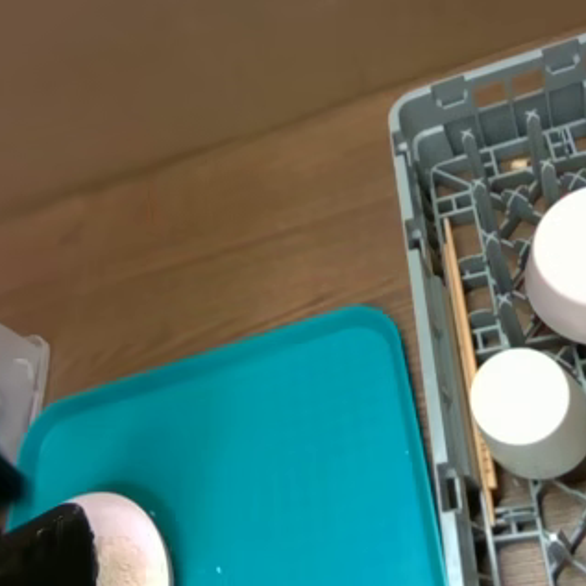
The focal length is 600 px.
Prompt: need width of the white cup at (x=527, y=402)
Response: 6.2 centimetres.

